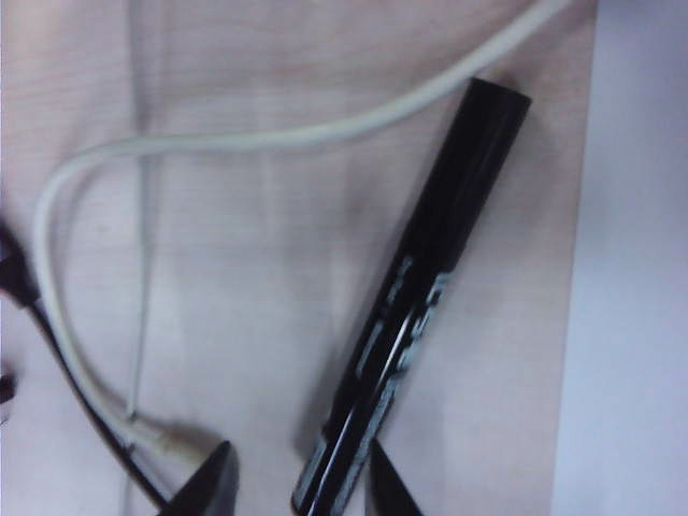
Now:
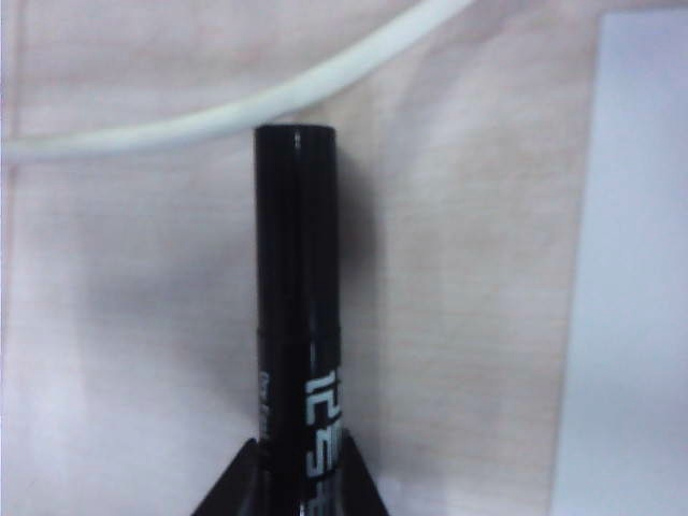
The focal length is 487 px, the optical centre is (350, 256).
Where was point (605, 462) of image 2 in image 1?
[606, 308]
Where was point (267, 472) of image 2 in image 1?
on the gripper
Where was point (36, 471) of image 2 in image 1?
[177, 355]
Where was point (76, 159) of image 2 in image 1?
[211, 113]
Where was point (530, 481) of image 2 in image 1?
[551, 326]
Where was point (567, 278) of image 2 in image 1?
[575, 174]
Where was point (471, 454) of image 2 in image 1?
[507, 310]
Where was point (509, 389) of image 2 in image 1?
[534, 259]
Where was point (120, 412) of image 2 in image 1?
[245, 302]
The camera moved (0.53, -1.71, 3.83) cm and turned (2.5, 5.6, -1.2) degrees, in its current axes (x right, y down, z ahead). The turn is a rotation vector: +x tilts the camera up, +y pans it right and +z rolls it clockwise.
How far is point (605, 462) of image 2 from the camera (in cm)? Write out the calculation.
In image 1: (606, 308)
Lens distortion: small
Corrected for the turn = (606, 308) rotated by (-2.5, -5.6, 1.2) degrees = (548, 331)
Disparity in y = 331 − 462 = -131 px
Pixels from centre = 331 − 256 = 75 px
Depth = (focal length × move down − pixels from centre × move ahead) ÷ disparity = (487 × (-1.71) − 75 × 3.83) ÷ (-131) = (-832.77 − 287.25) ÷ (-131) = -1120.02 ÷ (-131) = 8.5 cm
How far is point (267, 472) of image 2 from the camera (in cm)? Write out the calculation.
In image 1: it moves with the camera, so can't triangulate
Depth ≈ 8.4 cm
